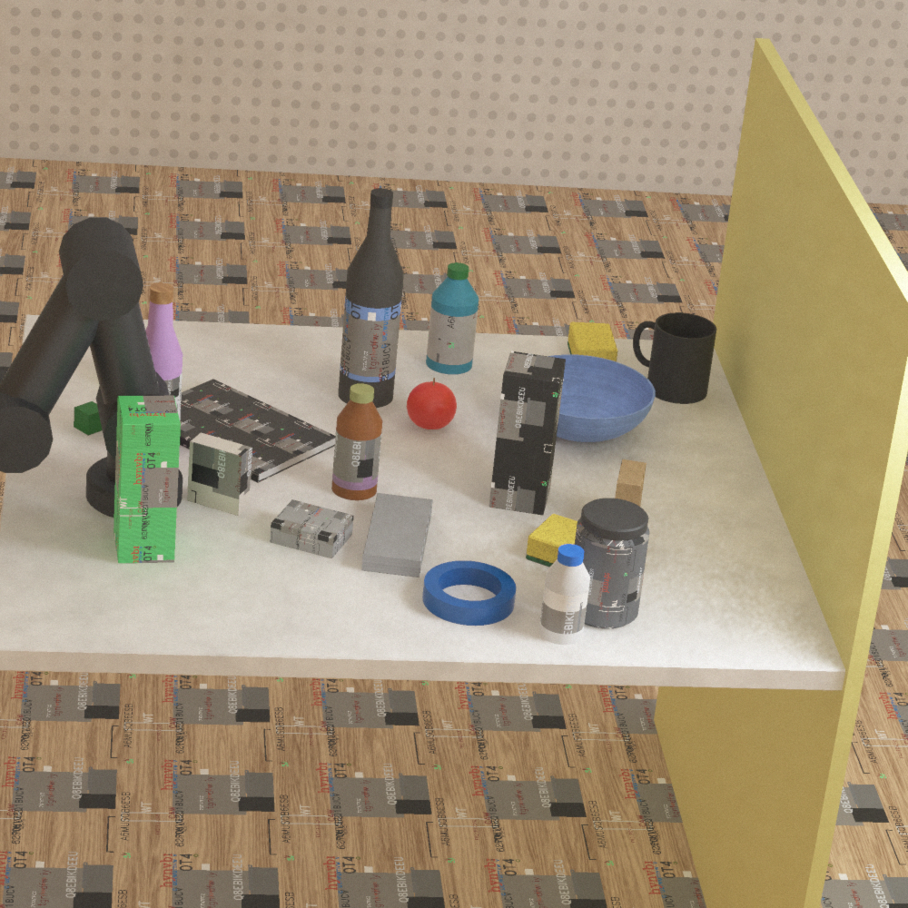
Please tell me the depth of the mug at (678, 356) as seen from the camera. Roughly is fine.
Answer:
3.6 m
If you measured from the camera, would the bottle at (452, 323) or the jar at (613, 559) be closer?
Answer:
the jar
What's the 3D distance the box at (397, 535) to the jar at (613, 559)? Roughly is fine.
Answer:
0.3 m
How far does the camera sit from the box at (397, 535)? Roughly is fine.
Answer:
3.2 m
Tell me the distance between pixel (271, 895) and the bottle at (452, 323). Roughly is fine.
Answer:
0.8 m
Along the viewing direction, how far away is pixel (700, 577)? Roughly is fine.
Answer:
3.2 m
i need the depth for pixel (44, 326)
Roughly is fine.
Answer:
3.1 m
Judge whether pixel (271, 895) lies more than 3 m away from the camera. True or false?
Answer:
true
